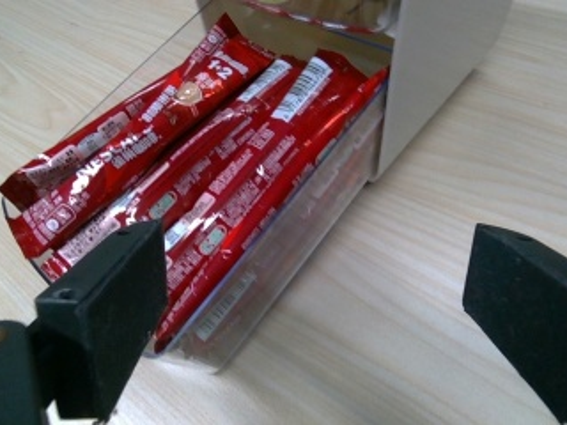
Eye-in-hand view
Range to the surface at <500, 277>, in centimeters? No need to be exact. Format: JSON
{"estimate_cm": 9}
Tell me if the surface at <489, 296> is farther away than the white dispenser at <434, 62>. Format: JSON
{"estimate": false}
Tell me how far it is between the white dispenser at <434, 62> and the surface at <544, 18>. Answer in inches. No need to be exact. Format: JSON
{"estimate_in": 8}
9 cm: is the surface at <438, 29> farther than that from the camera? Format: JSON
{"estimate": true}
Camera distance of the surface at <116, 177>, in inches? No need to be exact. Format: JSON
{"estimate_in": 7}
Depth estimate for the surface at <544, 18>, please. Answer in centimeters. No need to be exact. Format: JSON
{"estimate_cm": 31}
